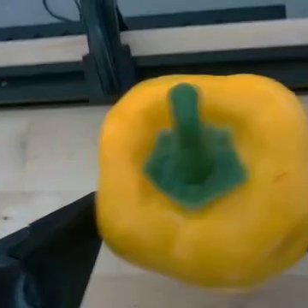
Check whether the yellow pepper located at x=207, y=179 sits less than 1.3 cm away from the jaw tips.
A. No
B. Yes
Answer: A
